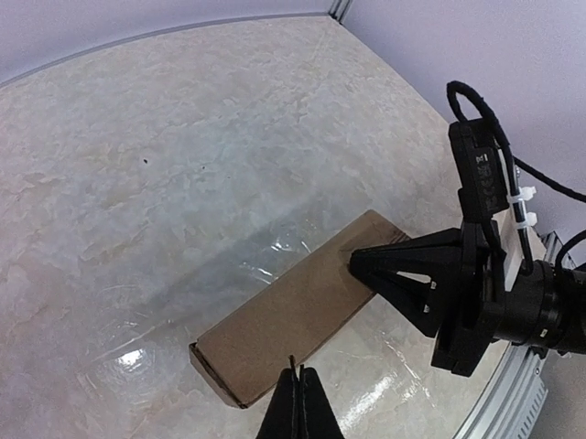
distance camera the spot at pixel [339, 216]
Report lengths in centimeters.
Estimated at 37.3 cm.
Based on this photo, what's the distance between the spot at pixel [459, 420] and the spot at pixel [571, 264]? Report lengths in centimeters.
Roughly 48.5 cm in a straight line.
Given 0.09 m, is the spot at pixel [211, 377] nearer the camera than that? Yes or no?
no
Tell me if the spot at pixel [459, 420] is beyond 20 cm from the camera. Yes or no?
yes
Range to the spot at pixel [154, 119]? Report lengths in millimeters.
The camera is 356 mm from the spot at pixel [154, 119].
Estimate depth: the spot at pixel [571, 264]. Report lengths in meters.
That's 0.512 m.
